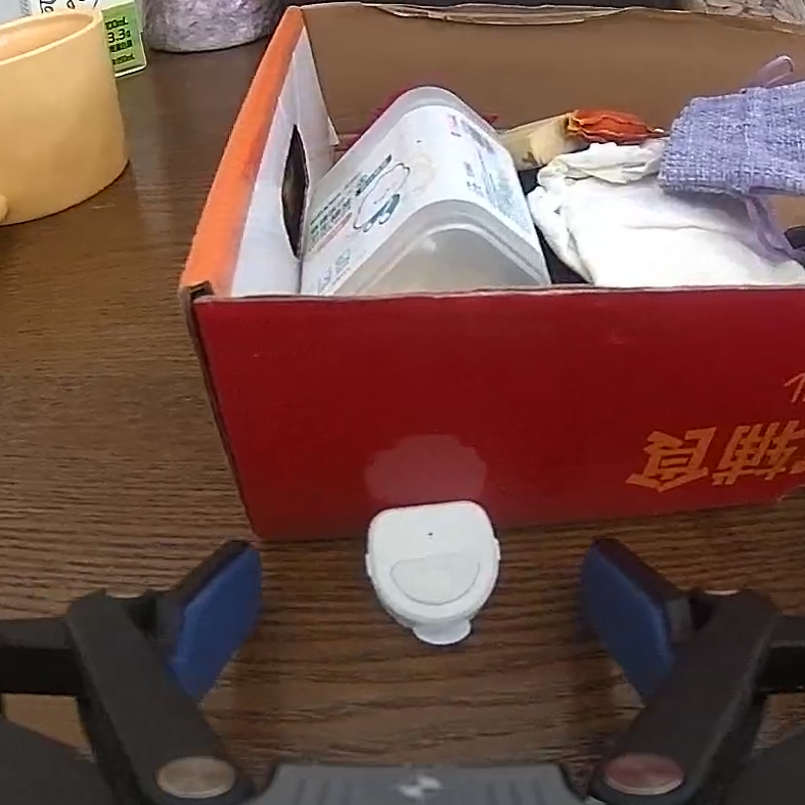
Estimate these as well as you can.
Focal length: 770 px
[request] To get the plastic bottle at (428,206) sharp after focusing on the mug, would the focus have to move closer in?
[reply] Yes.
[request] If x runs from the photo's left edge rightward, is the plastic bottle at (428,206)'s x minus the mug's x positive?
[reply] Yes.
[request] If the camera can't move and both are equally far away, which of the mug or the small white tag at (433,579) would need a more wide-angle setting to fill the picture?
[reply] The mug.
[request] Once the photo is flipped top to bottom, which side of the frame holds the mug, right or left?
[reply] Left.
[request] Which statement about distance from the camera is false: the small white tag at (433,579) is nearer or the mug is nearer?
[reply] The mug is nearer.
